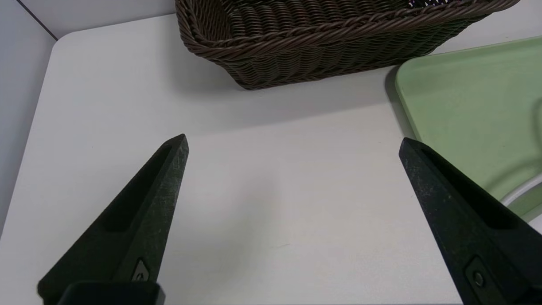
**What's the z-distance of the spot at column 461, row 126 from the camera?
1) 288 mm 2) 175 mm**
1

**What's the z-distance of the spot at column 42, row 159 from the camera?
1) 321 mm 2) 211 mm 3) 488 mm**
1

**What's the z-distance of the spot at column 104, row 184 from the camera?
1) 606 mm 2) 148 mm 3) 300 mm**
3

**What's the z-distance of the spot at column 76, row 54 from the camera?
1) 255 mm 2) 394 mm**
2

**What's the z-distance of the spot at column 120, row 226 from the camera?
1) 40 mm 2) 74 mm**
2

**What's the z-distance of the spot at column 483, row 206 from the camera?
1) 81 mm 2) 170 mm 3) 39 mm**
1

